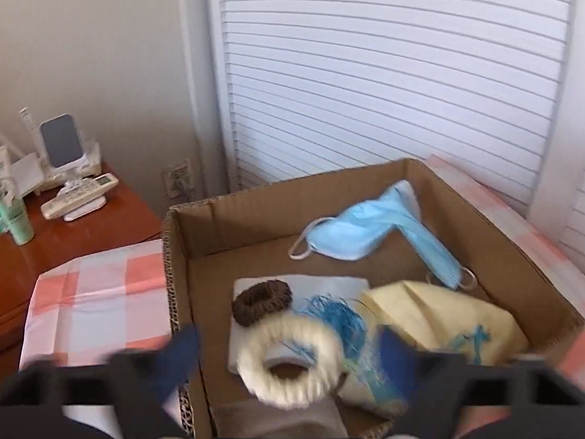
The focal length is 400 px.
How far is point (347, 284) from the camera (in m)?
0.328
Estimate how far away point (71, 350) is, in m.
0.302
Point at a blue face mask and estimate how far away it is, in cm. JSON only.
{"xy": [371, 227], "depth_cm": 31.8}
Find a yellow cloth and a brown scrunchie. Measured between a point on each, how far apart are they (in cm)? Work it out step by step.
Yellow cloth: pixel (445, 322), depth ≈ 28.0 cm
Brown scrunchie: pixel (261, 301), depth ≈ 30.3 cm
Gap in the image plane ≈ 14.1 cm
Depth gap = 30.3 - 28.0 = 2.3 cm
Total distance = sqrt(gap in the image plane^2 + depth gap^2) = sqrt(14.1^2 + 2.3^2) = 14.3 cm
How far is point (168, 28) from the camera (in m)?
0.788
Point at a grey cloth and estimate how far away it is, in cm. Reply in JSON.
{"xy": [285, 422], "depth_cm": 22.2}
